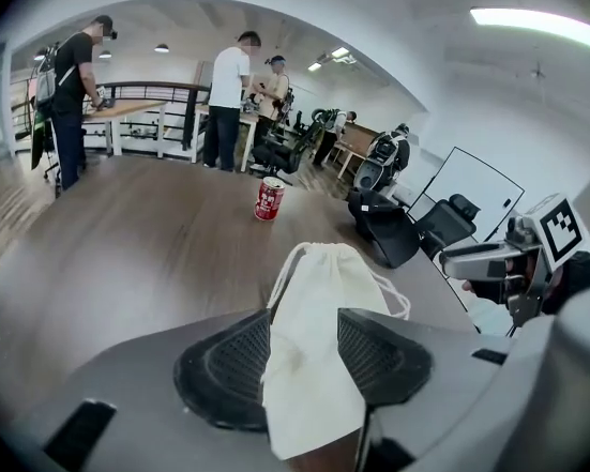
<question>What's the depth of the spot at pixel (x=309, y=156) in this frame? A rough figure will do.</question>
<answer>4.1 m</answer>
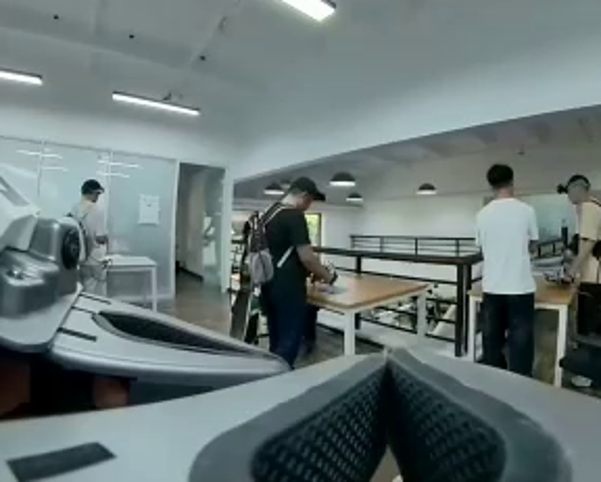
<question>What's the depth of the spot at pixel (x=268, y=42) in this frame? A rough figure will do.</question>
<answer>3.5 m</answer>
